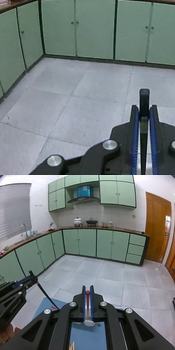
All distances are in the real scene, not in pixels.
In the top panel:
What's the distance between point [163, 37] and point [18, 49]? Approximately 1.57m.
At what distance from the camera does point [9, 98] appear? It's roughly 1.65m from the lens.
Need the closer of point [128, 50] and point [90, 99] to the camera. Point [90, 99] sits closer.
Find the distance between point [158, 71] and point [90, 166]. Approximately 1.99m.
what is distance of point [163, 37] to the camera The camera is 1.71m from point [163, 37].
dist point [128, 50] to point [9, 98]? Around 1.38m.
Find the distance between point [158, 71] and the camera. 1.88m from the camera.
What's the distance to point [18, 49] from the camera position? Point [18, 49] sits about 1.79m away.
